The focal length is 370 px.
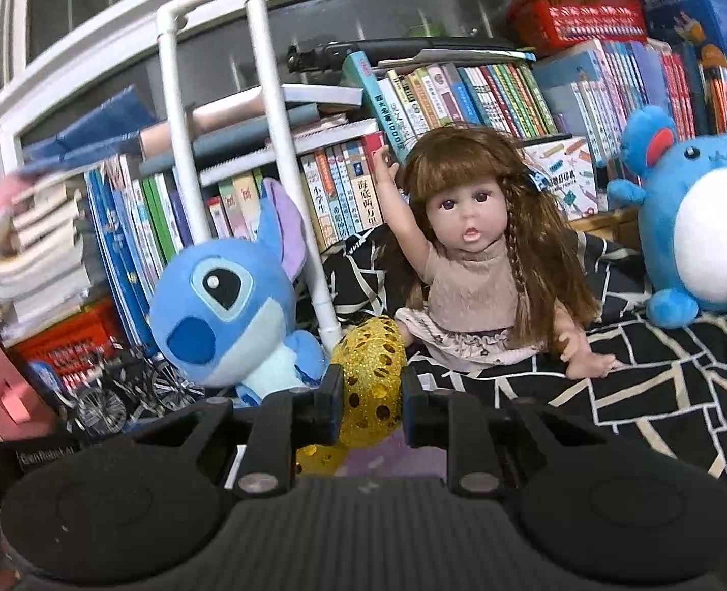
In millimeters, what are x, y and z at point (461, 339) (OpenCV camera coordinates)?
(91, 41, 345)

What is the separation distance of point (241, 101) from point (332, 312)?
0.855 ft

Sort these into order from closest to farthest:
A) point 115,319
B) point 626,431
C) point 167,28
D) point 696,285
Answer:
point 626,431, point 696,285, point 167,28, point 115,319

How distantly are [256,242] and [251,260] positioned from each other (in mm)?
28

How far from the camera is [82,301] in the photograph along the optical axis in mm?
349

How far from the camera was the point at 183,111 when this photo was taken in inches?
13.50

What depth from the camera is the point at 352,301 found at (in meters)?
0.415

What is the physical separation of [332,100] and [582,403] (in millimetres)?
378

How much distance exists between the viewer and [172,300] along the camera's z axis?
28.4 cm

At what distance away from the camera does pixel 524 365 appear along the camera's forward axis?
323mm

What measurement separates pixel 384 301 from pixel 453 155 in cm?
19.1

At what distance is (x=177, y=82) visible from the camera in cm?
33.0

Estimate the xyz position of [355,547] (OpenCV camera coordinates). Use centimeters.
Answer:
(-0.1, 3.4, 4.3)

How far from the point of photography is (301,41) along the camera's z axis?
570mm

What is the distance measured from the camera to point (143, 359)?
0.380m

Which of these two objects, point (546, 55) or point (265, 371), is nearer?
point (265, 371)

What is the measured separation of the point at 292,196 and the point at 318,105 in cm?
10.7

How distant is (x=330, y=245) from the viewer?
1.362 ft

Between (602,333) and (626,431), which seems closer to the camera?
(626,431)

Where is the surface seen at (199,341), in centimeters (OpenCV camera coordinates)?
(-13.1, 3.7, 28.1)

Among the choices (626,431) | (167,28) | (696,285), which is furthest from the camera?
(167,28)

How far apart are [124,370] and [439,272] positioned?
1.204ft

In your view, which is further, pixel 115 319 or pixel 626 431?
pixel 115 319
